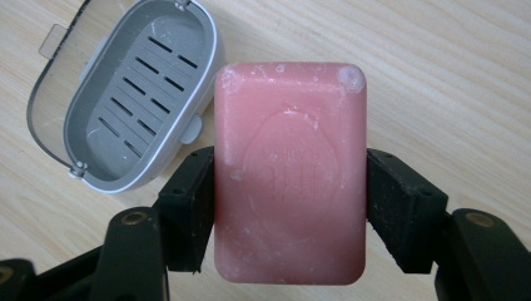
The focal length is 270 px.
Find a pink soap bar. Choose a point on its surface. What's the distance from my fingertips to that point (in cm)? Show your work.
Where the fingertips would meet: pixel (286, 166), depth ≈ 11.2 cm
Pink soap bar: pixel (289, 154), depth ≈ 8.3 cm
Ahead = object depth - fingertip depth = 8.3 - 11.2 = -2.9 cm
Right of the fingertips ≈ -0.1 cm
Down from the fingertips ≈ -0.5 cm
Total distance = √(ahead² + right² + down²) = √((-2.9)² + (-0.1)² + (-0.5)²) = 2.9 cm
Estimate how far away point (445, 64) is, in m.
0.189
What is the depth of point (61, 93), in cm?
17.3
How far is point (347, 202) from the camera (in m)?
0.084
